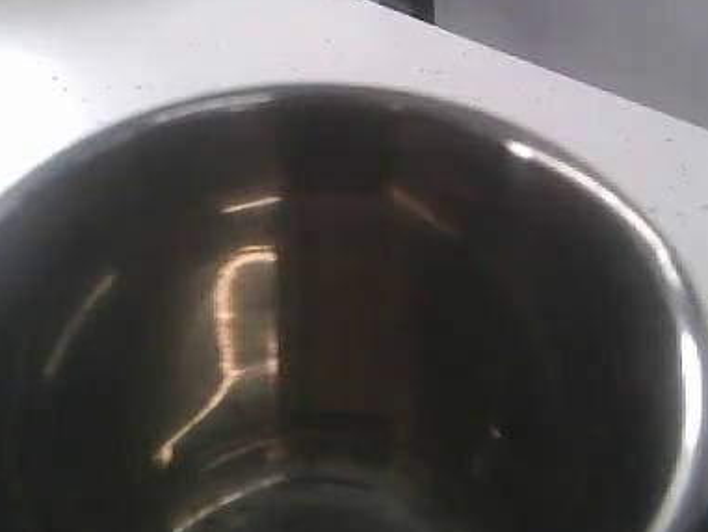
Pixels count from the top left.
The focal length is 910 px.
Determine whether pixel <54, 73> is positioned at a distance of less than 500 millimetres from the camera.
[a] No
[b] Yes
[a] No

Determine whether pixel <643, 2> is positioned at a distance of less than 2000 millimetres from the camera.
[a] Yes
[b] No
[a] Yes

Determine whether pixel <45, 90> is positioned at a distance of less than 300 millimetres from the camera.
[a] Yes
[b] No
[b] No

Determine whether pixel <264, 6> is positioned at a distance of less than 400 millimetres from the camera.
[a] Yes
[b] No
[b] No

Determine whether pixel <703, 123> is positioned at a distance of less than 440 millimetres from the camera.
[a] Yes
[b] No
[b] No

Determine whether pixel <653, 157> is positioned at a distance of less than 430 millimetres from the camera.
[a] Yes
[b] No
[b] No

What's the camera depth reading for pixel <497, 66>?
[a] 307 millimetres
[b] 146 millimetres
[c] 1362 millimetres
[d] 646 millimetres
[d] 646 millimetres

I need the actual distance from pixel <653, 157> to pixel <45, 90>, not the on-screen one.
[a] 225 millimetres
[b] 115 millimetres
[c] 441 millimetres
[c] 441 millimetres

